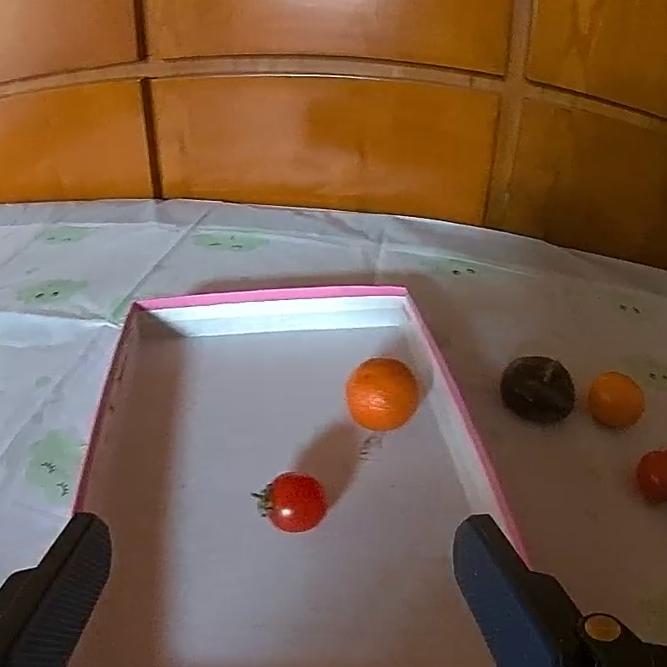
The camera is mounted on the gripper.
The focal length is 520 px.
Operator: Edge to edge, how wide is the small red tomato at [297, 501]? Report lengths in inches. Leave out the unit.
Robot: 1.1
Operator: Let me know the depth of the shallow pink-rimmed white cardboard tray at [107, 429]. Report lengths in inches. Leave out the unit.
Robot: 10.3
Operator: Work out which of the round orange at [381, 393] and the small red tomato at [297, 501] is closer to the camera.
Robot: small red tomato
